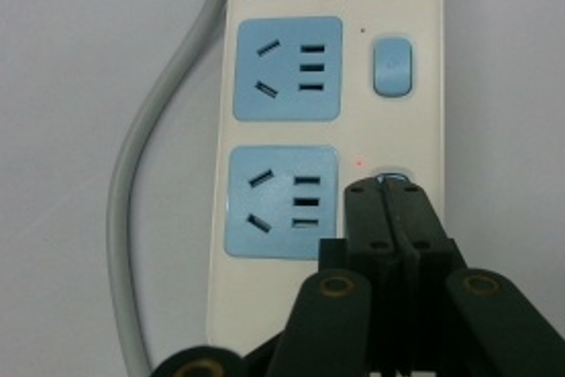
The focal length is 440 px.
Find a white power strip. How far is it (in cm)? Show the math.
Pixel: (329, 123)
Opposite edges: (218, 140), (444, 150)
Size in pixels = sqrt((444 - 218)^2 + (150 - 140)^2) = 226 px
True size ≈ 7.0 cm
Distance from the camera = focal length * true size / size in pixels = 440 * 7.0 / 226 = 13.6 cm
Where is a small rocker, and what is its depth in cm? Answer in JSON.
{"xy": [392, 178], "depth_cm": 12.7}
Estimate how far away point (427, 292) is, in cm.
7.8
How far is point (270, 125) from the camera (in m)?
0.138
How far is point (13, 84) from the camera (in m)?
0.185
